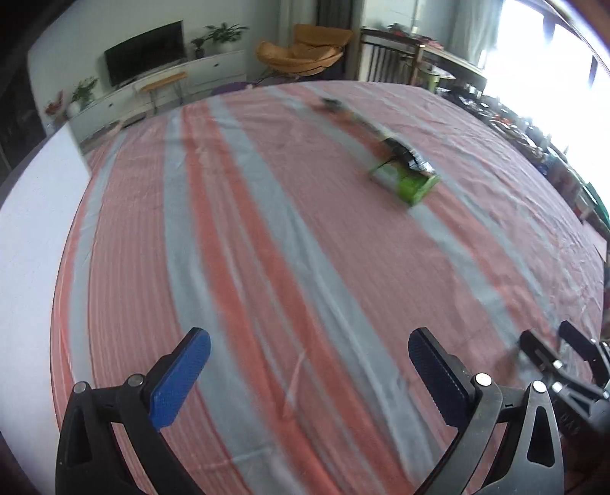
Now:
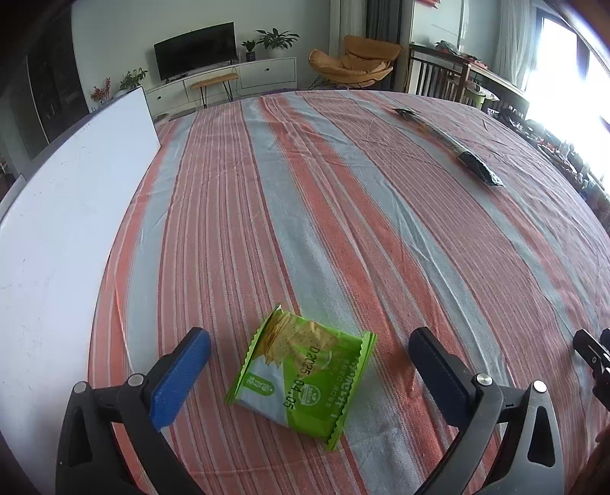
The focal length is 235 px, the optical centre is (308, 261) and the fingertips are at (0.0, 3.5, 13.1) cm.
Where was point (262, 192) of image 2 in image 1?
[162, 220]
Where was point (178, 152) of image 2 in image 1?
[104, 181]
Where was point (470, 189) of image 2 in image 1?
[388, 183]
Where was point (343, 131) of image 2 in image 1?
[251, 138]
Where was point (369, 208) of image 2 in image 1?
[256, 225]
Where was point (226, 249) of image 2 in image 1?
[131, 283]
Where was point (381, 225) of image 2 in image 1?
[265, 242]
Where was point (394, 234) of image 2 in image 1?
[277, 252]
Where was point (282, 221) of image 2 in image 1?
[174, 250]
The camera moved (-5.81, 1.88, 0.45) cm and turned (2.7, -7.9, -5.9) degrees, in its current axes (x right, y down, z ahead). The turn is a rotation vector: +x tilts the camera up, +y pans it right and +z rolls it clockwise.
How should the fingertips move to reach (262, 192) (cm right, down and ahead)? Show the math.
In image 1: (162, 220)
Lens distortion: too large to triangulate
Estimated depth ~ 18.0 cm
Right of the camera ~ -3.7 cm
Down from the camera ~ -5.5 cm
From the fingertips = (right, down, depth) - fingertips = (-3.7, -5.5, 18.0) - (0.0, 3.5, 13.1) = (-3.7, -9.0, 4.9) cm
If I closed now, would that point be between the fingertips? no
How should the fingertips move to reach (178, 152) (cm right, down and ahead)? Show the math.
In image 1: (104, 181)
Lens distortion: too large to triangulate
Estimated depth ~ 23.8 cm
Right of the camera ~ -16.2 cm
Down from the camera ~ -13.7 cm
From the fingertips = (right, down, depth) - fingertips = (-16.2, -13.7, 23.8) - (0.0, 3.5, 13.1) = (-16.2, -17.2, 10.7) cm
If I closed now, would that point be between the fingertips? no
